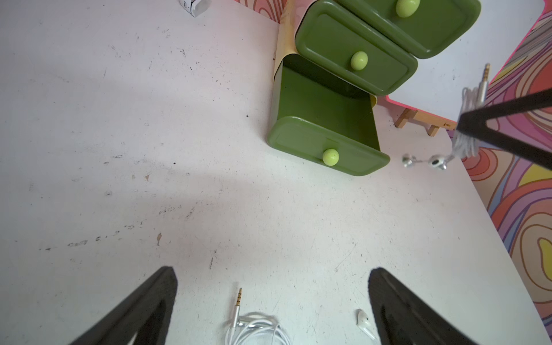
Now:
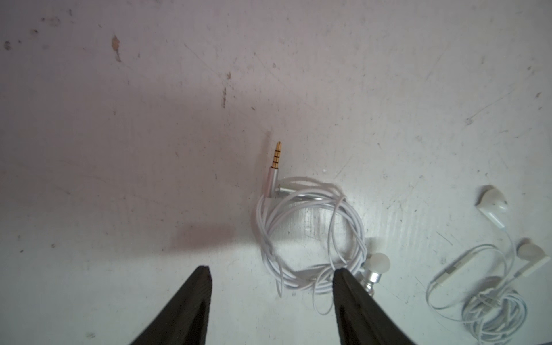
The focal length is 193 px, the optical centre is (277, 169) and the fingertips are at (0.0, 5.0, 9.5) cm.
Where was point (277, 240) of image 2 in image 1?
out of view
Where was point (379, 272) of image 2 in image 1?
out of view
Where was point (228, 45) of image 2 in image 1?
[217, 236]
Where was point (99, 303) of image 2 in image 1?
out of view
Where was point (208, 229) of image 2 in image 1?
out of view
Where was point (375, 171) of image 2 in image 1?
[295, 304]
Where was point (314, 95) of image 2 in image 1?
[259, 259]
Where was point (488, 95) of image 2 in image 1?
[340, 256]
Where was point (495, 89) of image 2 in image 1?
[342, 253]
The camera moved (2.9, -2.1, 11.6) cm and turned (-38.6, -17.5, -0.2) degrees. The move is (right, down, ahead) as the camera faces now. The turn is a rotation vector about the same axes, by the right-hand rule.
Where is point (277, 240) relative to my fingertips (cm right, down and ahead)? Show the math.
Match in image 1: out of view, so can't triangulate
Depth ≈ 12.9 cm
Right of the camera ≈ 0.0 cm
Down from the camera ≈ 4.5 cm
From the fingertips = (right, down, depth) − fingertips = (0.0, 4.5, 12.9) − (0.0, 5.0, 9.5) = (0.0, -0.5, 3.4) cm
Is that point where the fingertips would close? no
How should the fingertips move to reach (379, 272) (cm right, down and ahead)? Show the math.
Match in image 1: out of view, so can't triangulate
Depth ≈ 13.2 cm
Right of the camera ≈ 7.0 cm
Down from the camera ≈ 6.6 cm
From the fingertips = (right, down, depth) − fingertips = (7.0, 6.6, 13.2) − (0.0, 5.0, 9.5) = (7.0, 1.6, 3.7) cm
Is that point where the fingertips would close? no
